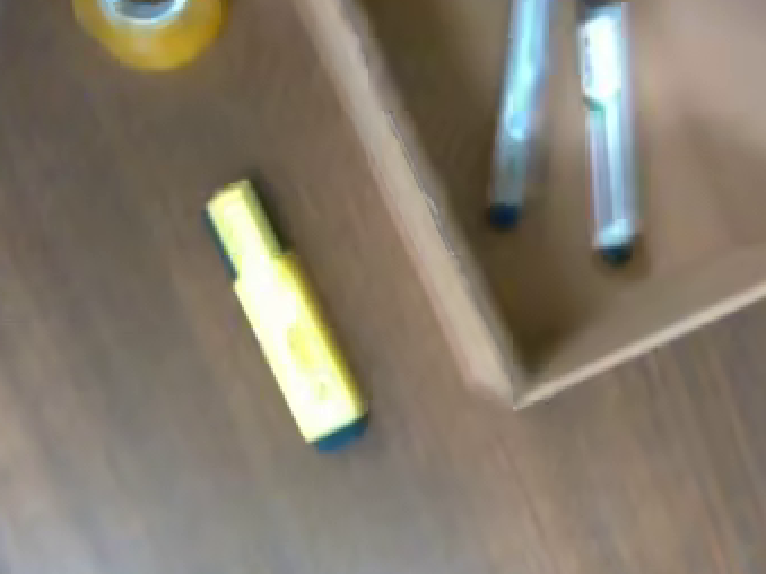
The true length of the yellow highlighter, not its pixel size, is 0.119 meters.
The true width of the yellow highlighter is 0.028 meters.
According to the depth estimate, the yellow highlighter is 0.306 meters from the camera.
